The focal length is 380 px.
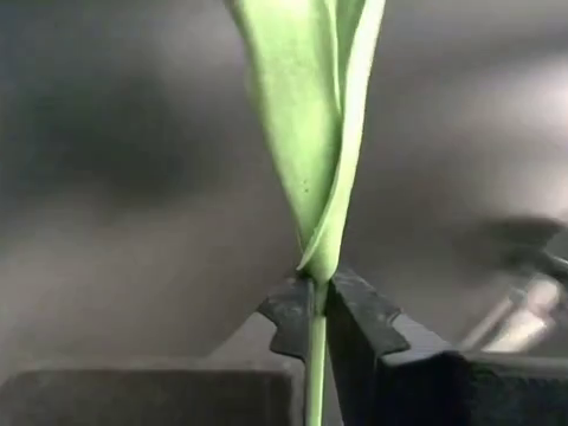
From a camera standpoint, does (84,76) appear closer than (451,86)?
Yes

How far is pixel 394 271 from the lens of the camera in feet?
0.780

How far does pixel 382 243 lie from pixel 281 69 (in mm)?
160

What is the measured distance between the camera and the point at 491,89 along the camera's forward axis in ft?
0.774

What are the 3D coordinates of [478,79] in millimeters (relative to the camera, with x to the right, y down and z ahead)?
(116, -80, 228)

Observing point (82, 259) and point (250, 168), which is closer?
point (82, 259)

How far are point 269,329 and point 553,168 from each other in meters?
0.311

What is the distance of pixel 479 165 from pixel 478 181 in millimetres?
11

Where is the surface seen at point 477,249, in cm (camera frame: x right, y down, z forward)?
(13.8, 2.6, 27.3)

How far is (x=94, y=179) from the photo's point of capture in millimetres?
144

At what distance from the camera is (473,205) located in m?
0.257

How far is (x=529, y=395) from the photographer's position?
0.115 ft

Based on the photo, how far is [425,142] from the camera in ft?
0.724

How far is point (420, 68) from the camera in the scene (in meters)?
0.205

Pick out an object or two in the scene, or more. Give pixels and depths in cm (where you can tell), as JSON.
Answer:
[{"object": "leaf", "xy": [310, 118], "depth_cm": 8.7}, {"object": "thin stem", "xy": [315, 326]}]

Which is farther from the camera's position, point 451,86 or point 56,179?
point 451,86

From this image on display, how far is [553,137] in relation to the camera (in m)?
0.281

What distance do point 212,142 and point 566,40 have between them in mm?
257
